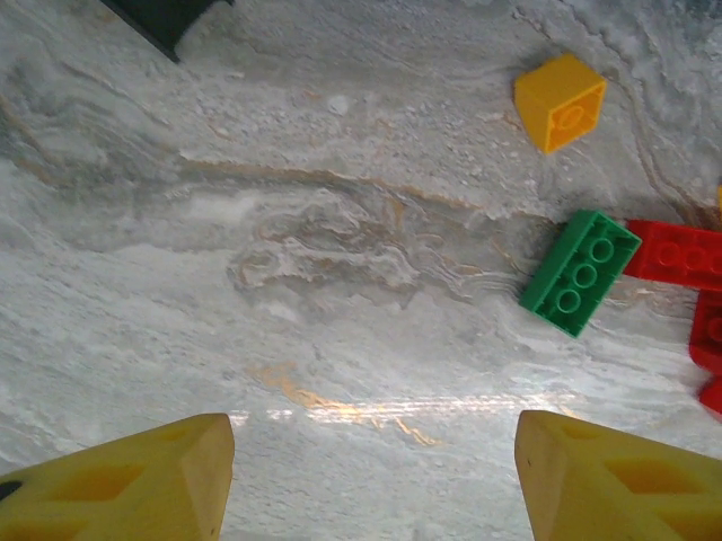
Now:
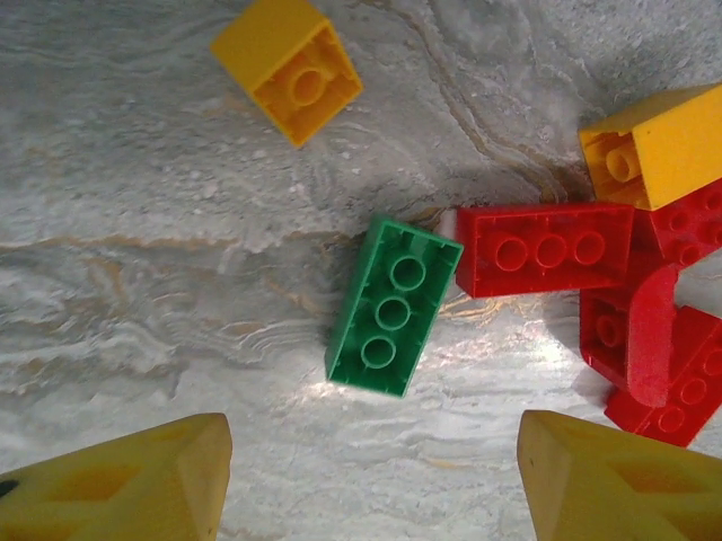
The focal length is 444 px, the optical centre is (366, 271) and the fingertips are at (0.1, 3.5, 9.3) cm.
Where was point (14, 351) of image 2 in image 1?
[316, 248]
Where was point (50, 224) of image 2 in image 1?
[371, 169]
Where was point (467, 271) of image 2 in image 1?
[637, 259]
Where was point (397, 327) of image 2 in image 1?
[585, 286]
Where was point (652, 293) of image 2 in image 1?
out of view
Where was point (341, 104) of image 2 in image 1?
[579, 133]
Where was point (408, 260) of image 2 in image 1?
[604, 242]
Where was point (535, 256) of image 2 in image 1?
[684, 259]
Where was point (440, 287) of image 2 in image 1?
[618, 265]
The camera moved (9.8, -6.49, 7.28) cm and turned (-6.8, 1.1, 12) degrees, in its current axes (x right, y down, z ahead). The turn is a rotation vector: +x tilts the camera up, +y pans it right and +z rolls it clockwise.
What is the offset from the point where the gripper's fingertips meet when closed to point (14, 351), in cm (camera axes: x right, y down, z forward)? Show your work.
In image 1: (316, 248)
Lens distortion: small
Without the rotation = (316, 248) rotated by (6.8, -1.1, -12) degrees = (297, 207)
Disparity in x = 297 - 14 = 283 px
Pixels from centre = 297 - 366 = -69 px
Depth = (focal length * move right - pixels from centre * move ahead) / disparity = (444 * 9.8 - (-69) * 7.28) / 283 = (4351.2 - (-502.32)) / 283 = 4853.52 / 283 = 17.2 cm
Right of the camera ≈ -13.9 cm
Down from the camera ≈ 3.1 cm
Offset = (right, down, depth) - fingertips = (-13.9, 3.1, 17.2) - (0.1, 3.5, 9.3) = (-14.0, -0.4, 7.9) cm
Is that point where the fingertips would close? no
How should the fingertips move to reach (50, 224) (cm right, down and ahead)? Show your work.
In image 1: (371, 169)
Lens distortion: small
Without the rotation = (371, 169) rotated by (6.8, -1.1, -12) degrees = (335, 114)
Disparity in x = 335 - 50 = 285 px
Pixels from centre = 335 - 366 = -31 px
Depth = (focal length * move right - pixels from centre * move ahead) / disparity = (444 * 9.8 - (-31) * 7.28) / 285 = (4351.2 - (-225.68)) / 285 = 4576.88 / 285 = 16.1 cm
Right of the camera = (x - centre x) * depth / focal length = (50 - 366) * 16.1 / 444 = -11.5 cm
Down from the camera = (y - centre y) * depth / focal length = (224 - 271) * 16.1 / 444 = -1.7 cm
Offset = (right, down, depth) - fingertips = (-11.5, -1.7, 16.1) - (0.1, 3.5, 9.3) = (-11.6, -5.2, 6.8) cm
Is that point where the fingertips would close? no
